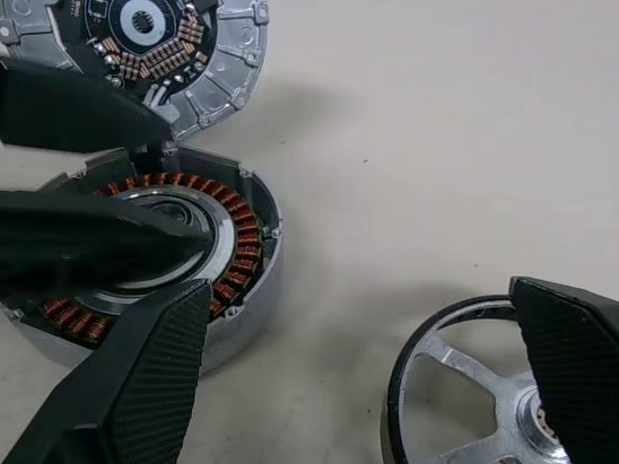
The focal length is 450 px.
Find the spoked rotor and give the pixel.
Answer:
(462, 422)

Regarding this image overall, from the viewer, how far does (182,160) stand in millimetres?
175

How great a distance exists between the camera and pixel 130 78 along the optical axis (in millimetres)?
166

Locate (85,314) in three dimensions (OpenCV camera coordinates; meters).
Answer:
(-0.066, 0.024, 0.130)

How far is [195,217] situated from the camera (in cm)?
15.5

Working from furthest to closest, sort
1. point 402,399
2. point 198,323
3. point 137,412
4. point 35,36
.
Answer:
point 35,36, point 402,399, point 198,323, point 137,412

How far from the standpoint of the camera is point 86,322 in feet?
0.421

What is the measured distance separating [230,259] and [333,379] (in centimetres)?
5.1

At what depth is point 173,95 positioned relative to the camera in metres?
0.171

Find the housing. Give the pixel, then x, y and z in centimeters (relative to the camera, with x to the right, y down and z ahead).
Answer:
(214,265), at (-3.0, 1.1, 14.2)

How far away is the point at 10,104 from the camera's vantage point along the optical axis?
0.119 metres

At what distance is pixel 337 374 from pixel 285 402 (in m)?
0.019

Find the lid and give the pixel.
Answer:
(129, 28)

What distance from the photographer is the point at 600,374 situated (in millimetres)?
70

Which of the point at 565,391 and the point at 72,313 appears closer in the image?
the point at 565,391

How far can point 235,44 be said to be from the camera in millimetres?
173

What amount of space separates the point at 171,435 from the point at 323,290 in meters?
0.094

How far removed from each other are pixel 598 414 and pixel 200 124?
0.510 ft

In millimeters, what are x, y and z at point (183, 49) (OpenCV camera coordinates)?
(-47, -69, 169)

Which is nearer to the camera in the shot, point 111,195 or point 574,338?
point 574,338
